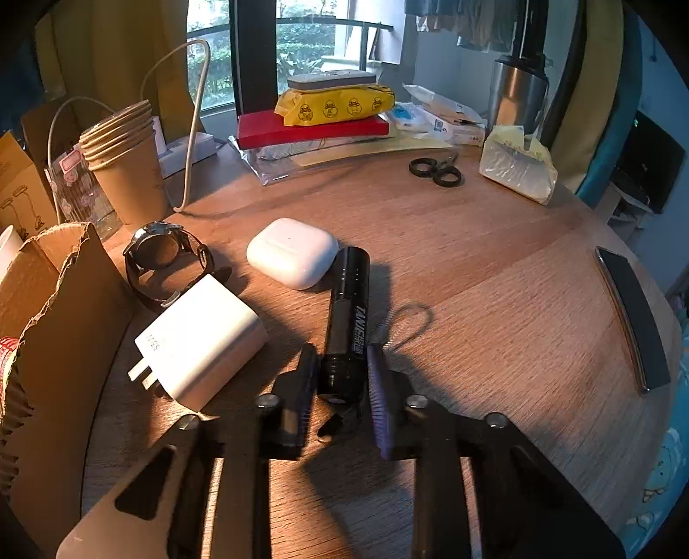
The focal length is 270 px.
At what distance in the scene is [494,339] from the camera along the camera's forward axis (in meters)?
0.135

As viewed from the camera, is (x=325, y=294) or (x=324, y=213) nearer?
(x=325, y=294)

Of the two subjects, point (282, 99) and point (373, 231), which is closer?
point (373, 231)

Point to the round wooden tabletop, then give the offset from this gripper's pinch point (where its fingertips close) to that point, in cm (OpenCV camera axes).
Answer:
(495, 275), offset (10.9, -4.1, 3.7)

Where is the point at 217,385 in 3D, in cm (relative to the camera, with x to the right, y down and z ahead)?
(-5.8, 4.9, 10.8)

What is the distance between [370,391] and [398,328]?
51mm

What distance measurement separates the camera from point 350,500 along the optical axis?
0.277ft

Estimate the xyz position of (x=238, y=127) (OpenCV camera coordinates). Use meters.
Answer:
(-0.125, -0.188, 0.268)

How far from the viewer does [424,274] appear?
0.167 m

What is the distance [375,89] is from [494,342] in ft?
0.954

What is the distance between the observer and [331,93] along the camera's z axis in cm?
23.6

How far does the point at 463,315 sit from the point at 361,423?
0.087 m

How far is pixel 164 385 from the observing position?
3.46 inches

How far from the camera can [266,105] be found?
1.244ft

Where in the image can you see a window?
[301,39]

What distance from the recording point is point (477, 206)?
0.221 meters

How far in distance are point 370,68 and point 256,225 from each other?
2139mm

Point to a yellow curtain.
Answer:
[120,51]

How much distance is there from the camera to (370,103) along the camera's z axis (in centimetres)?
25.6

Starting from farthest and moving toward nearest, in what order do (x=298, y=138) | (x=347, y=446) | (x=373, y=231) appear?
(x=298, y=138)
(x=373, y=231)
(x=347, y=446)
